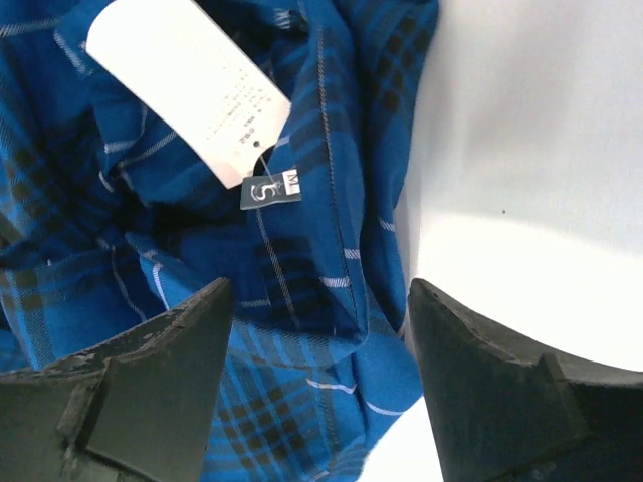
How far away from the viewer does the shirt at 119,225 sit? Measure in m. Reply in plain English.
Answer:
0.205 m, roughly.
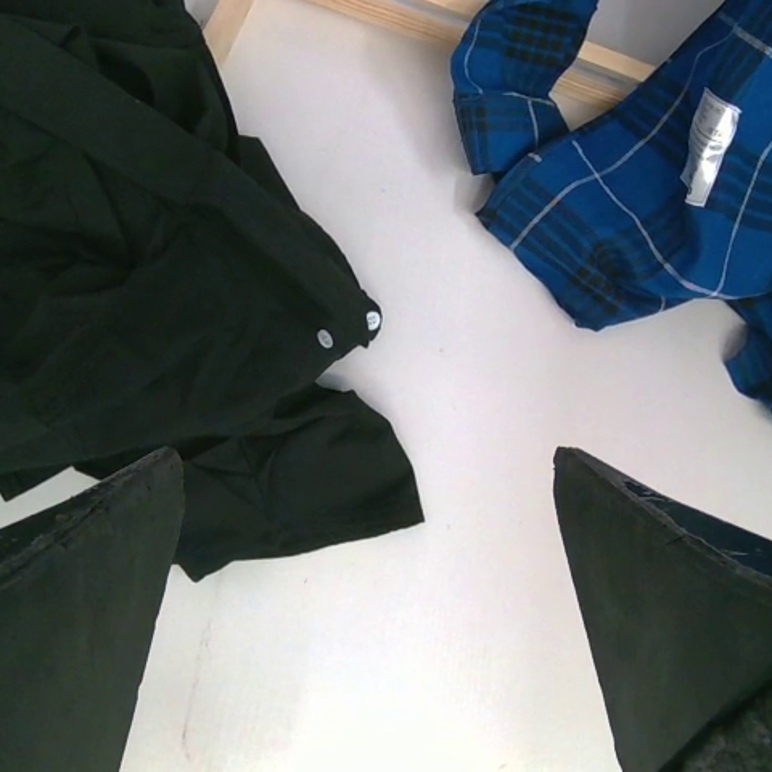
How far away from the viewer does the cloth at 730,184 sit? Measure in m. Reply in plain English.
Answer:
0.369 m, roughly.
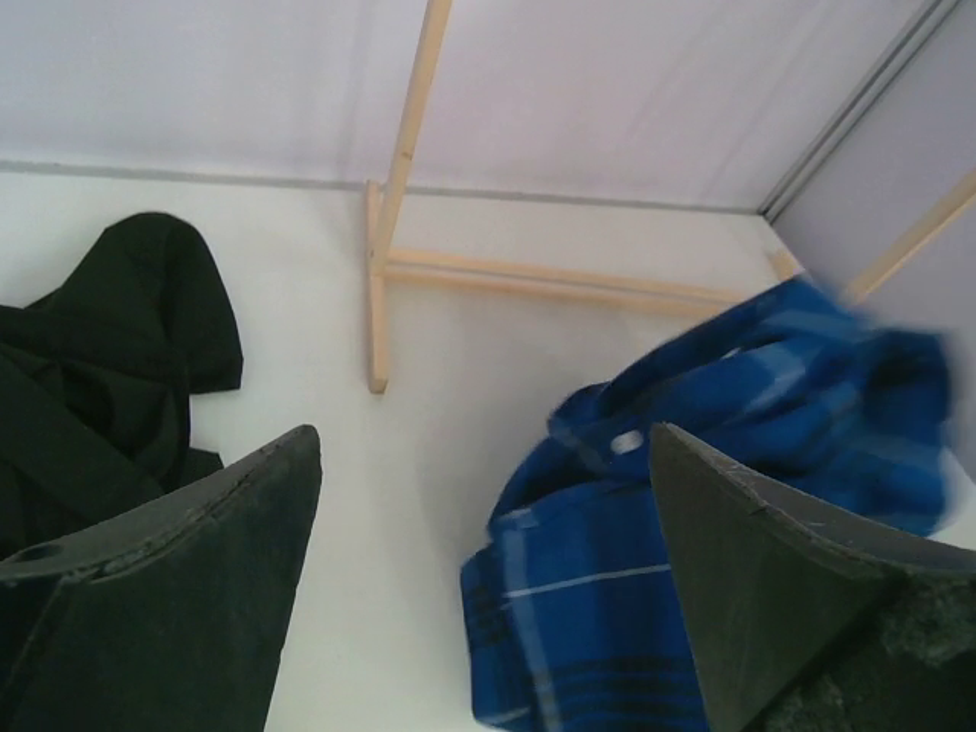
How far away from the viewer does the black garment at 107,357 sit? Measure in m. Reply in plain English.
Answer:
0.386 m, roughly.
